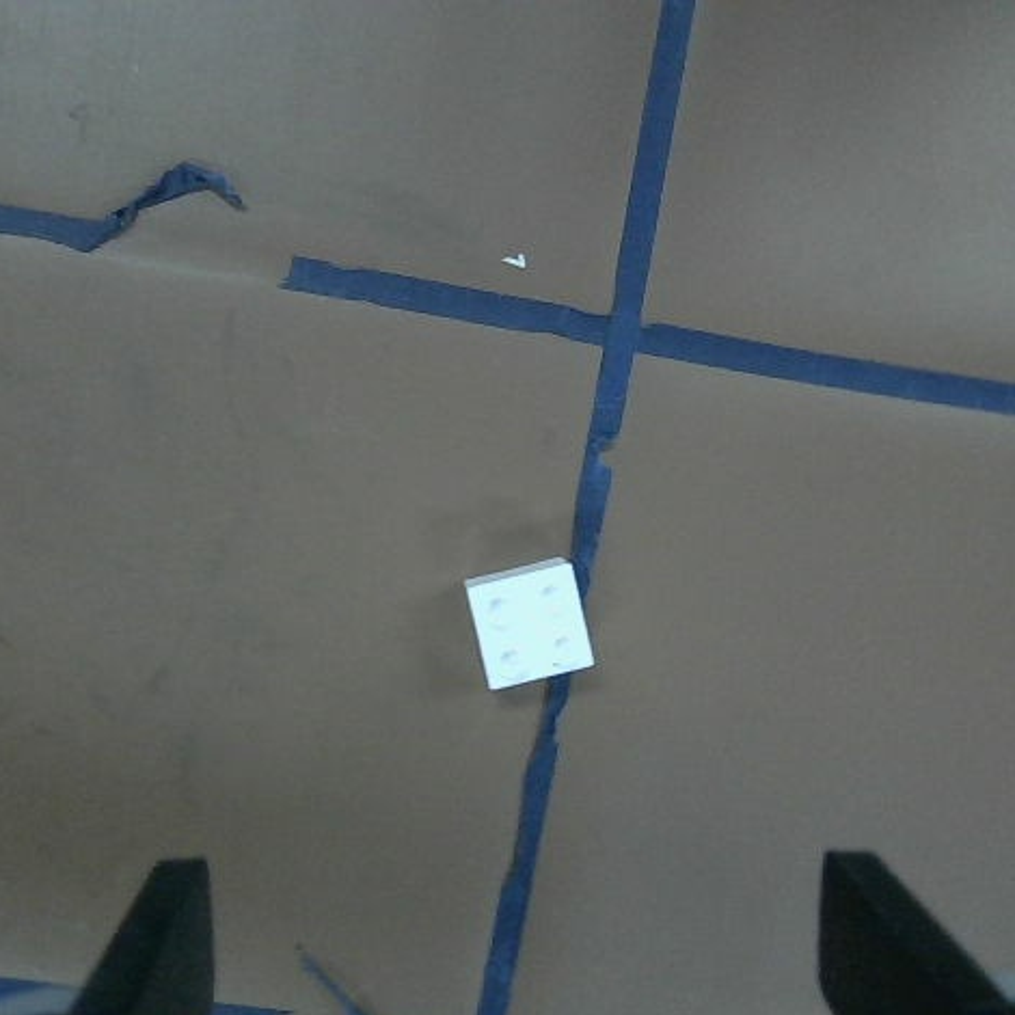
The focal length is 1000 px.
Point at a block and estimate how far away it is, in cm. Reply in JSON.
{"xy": [525, 610], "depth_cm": 29.4}
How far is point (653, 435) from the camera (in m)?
0.315
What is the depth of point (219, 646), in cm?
31.1
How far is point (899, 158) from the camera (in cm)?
31.2
